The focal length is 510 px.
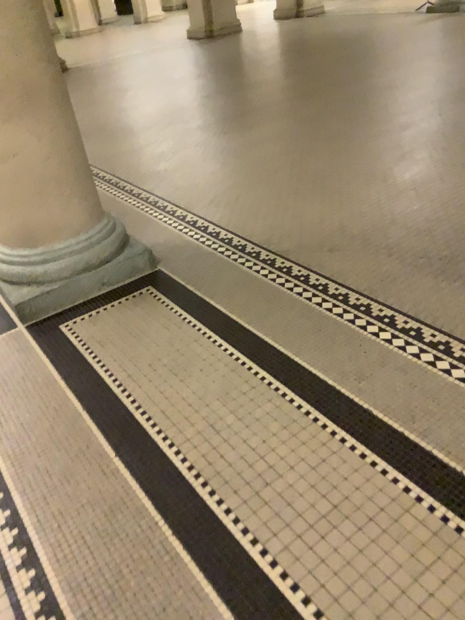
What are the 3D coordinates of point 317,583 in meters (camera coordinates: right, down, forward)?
(0.21, 0.68, 1.24)

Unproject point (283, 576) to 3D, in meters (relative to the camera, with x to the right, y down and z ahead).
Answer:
(0.13, 0.67, 1.26)

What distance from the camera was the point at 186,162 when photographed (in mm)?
4207

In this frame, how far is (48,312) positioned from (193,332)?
0.77 meters

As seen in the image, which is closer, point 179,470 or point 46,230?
point 179,470

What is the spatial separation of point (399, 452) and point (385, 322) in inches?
27.1

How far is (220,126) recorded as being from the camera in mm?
4988

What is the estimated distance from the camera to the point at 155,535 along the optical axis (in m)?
1.40

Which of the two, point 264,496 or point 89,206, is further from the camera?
point 89,206

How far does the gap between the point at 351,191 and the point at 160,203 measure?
129 cm

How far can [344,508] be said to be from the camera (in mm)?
1399

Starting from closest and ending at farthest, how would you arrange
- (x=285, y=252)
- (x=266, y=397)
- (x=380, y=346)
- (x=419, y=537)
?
(x=419, y=537)
(x=266, y=397)
(x=380, y=346)
(x=285, y=252)

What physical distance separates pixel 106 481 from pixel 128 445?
14 centimetres

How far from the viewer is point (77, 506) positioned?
5.00ft

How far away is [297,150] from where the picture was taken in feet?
13.4

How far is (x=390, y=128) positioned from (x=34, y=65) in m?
3.07

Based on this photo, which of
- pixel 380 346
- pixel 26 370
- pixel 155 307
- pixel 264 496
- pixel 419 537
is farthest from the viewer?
pixel 155 307

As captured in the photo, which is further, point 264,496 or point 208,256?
point 208,256

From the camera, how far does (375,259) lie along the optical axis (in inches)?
99.5

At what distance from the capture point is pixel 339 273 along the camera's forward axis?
2.46 metres

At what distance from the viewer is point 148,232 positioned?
10.3 feet

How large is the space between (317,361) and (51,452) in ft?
3.27

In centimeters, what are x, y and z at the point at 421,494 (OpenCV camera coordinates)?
(52, 52, 140)
